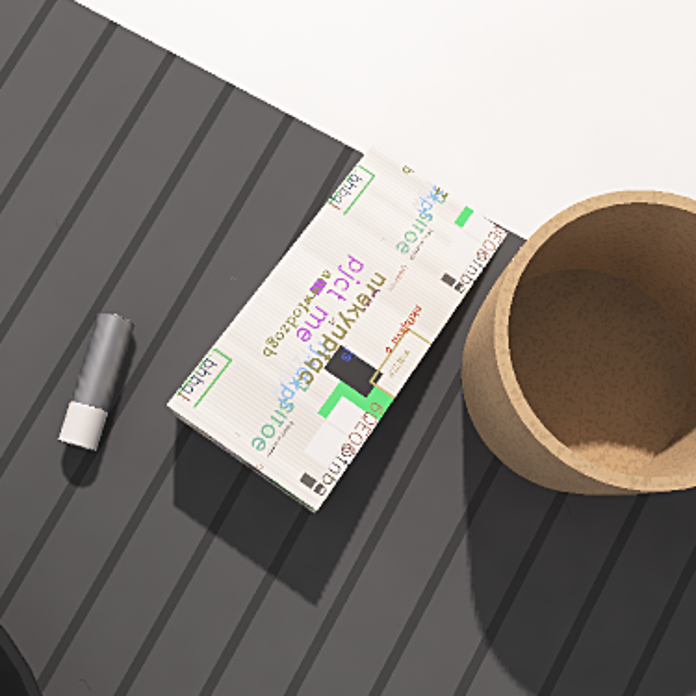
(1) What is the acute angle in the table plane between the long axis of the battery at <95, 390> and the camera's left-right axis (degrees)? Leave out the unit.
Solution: 75
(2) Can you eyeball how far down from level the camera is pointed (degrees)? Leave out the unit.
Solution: 78
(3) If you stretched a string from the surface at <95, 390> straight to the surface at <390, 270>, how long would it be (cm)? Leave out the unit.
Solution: 11.9
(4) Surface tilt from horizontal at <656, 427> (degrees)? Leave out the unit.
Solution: 0
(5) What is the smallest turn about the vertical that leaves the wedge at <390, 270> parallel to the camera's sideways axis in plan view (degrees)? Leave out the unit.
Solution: 56
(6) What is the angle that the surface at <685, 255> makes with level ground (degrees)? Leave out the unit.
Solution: 88
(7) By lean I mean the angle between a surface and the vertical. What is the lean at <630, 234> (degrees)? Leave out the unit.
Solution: 2
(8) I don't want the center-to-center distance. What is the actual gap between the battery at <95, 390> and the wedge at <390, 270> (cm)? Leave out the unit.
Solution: 2.4
